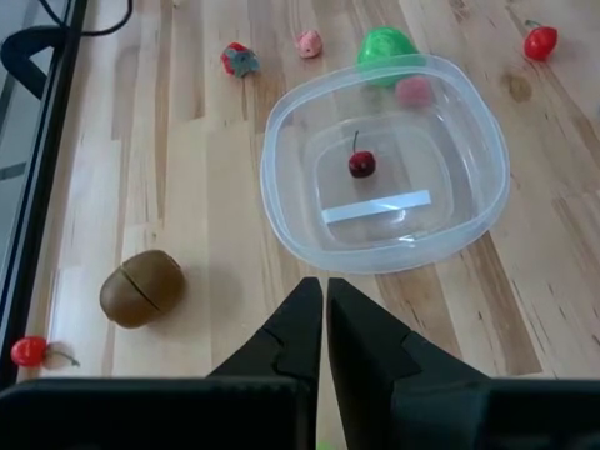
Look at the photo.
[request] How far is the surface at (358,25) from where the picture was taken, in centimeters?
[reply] The camera is 43.6 cm from the surface at (358,25).
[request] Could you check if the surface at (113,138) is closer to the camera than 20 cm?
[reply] nope
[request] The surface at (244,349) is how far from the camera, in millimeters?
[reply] That's 66 mm.
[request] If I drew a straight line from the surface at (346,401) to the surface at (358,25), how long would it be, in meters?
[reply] Approximately 0.436 m.
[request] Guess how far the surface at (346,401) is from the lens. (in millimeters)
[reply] About 83 mm.
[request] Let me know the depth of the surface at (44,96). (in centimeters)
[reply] Roughly 50.0 cm.
